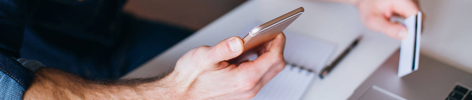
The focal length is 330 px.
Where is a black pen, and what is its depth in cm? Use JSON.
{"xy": [337, 59], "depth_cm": 52.4}
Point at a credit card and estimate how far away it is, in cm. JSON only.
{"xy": [410, 45], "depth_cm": 42.9}
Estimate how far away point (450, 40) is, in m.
0.522
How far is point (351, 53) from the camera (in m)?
0.545
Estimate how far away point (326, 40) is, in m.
0.579
